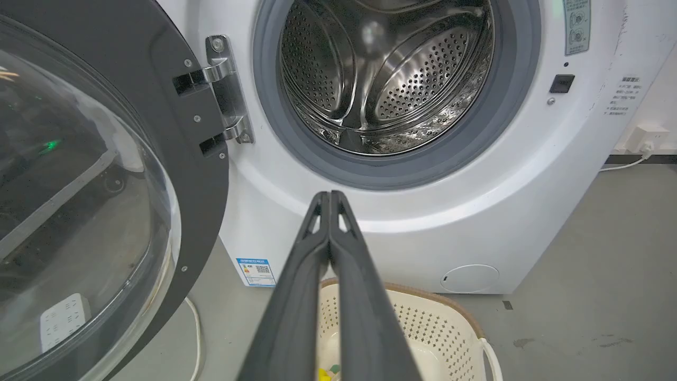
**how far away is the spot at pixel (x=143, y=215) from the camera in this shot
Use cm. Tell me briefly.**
About 28.0 cm from the camera.

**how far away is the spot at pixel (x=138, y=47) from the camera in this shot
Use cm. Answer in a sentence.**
I'd estimate 22.1 cm.

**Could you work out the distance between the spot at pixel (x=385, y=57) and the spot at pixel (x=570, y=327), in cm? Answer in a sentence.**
It comes to 74.5 cm.

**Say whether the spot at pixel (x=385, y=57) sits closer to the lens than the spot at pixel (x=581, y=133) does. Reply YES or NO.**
NO

